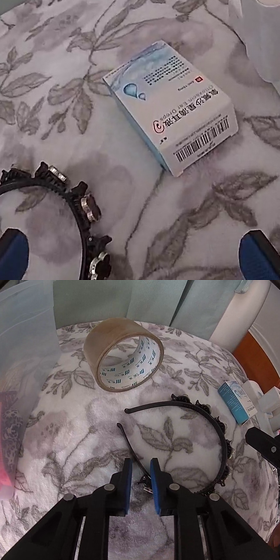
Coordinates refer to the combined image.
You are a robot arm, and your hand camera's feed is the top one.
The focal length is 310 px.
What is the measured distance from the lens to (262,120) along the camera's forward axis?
6.52 inches

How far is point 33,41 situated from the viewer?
298mm

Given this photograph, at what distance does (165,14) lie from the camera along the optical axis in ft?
0.799

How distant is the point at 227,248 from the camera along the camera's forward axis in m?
0.139

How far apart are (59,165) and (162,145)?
84 millimetres

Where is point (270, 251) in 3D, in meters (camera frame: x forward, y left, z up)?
(0.091, -0.043, -0.036)

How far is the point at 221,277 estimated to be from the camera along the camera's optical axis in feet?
0.433

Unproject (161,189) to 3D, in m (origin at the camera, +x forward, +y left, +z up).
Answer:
(0.167, -0.012, -0.027)

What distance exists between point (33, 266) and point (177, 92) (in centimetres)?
13.3

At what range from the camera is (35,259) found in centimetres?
17.1

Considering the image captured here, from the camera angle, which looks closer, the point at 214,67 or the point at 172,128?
the point at 172,128

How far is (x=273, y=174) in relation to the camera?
14.8cm

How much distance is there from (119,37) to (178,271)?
189mm

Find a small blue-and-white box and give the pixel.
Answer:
(171, 105)

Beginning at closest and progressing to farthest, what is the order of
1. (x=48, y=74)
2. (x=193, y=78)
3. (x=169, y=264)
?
(x=169, y=264) → (x=193, y=78) → (x=48, y=74)

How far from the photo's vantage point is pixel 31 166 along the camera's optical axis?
8.26 inches

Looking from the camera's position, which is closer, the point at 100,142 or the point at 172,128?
the point at 172,128

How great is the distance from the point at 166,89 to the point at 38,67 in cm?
15.5
